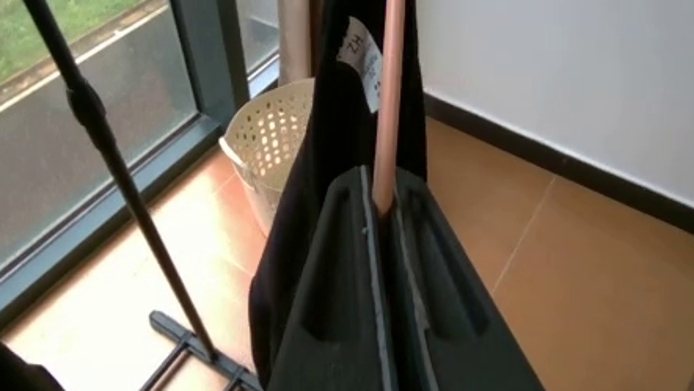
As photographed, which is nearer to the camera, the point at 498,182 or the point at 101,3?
the point at 101,3

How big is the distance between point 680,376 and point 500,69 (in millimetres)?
897

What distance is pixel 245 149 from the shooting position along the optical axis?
4.342 ft

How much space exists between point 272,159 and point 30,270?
655 millimetres

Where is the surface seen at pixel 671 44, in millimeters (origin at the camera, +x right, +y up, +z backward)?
(733, 341, -1159)

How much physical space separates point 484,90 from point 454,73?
0.332 feet

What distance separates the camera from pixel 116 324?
1.276m

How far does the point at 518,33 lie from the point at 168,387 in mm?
1237

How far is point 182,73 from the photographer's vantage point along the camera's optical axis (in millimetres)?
1406

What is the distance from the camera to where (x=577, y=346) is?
125.9 cm

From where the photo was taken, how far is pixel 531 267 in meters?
1.408

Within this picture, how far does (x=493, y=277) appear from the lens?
4.547ft

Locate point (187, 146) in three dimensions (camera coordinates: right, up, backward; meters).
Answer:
(-0.473, 0.144, -1.503)

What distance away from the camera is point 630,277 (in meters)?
1.391

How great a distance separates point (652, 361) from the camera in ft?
4.045

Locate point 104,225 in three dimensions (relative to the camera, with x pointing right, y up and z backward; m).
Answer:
(-0.629, -0.078, -1.301)

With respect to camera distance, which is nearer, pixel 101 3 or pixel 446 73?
pixel 101 3

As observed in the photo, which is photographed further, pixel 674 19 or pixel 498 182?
pixel 498 182

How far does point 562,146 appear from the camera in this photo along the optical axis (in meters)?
1.499

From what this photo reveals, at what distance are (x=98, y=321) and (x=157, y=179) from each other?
1.354 ft

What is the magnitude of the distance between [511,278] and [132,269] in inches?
40.86
